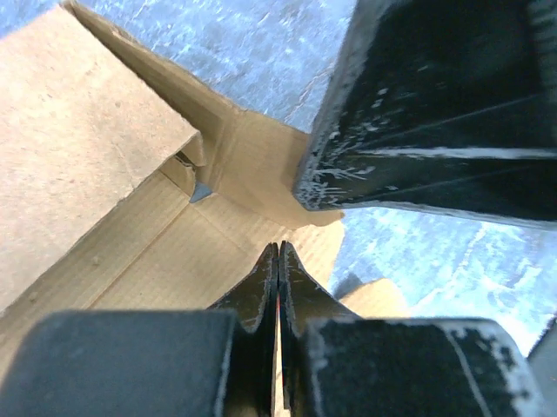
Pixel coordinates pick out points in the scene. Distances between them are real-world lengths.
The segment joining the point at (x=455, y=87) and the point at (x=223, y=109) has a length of 6.2 centimeters.
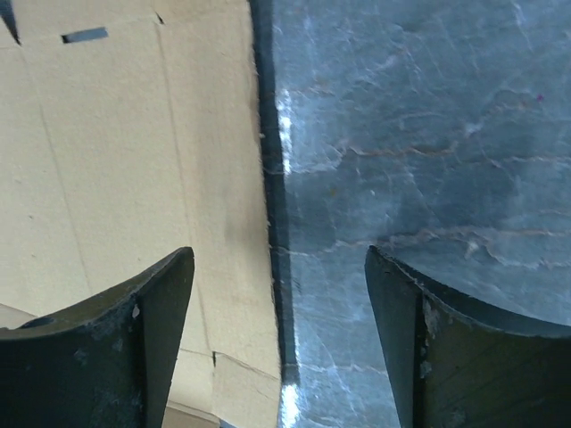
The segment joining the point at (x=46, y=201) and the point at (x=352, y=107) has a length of 19.6 centimeters.
